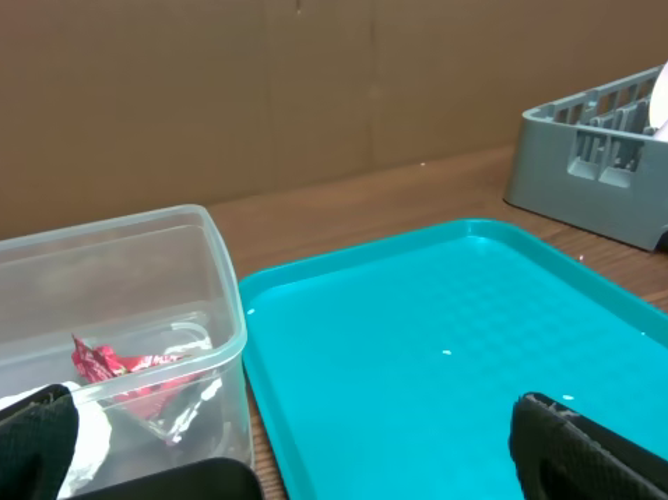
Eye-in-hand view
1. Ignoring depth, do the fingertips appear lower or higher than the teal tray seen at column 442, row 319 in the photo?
Lower.
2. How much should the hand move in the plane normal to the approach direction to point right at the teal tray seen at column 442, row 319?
Right 12.1 cm / down 14.2 cm.
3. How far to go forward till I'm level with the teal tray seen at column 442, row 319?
Roughly 23.9 cm.
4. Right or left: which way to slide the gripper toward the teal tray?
Right.
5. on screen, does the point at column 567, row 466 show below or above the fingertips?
Below.
